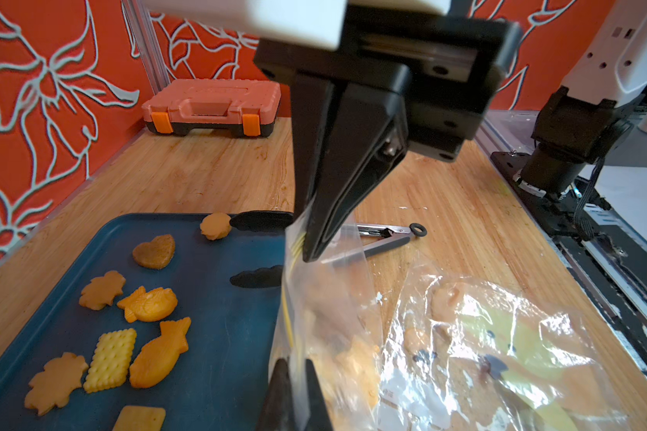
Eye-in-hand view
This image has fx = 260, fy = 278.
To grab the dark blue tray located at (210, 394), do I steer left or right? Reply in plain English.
With the gripper as reference, the dark blue tray located at (210, 394) sits to the left.
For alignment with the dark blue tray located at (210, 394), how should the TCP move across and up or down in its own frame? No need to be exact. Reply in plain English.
The in-plane displacement from the gripper axis to the dark blue tray located at (210, 394) amounts to 0.08 metres to the left and 0.14 metres down.
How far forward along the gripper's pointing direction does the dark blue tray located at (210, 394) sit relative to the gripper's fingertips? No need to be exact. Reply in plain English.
In the pointing direction, the distance still to close between the jaws and the dark blue tray located at (210, 394) is 0.08 metres.
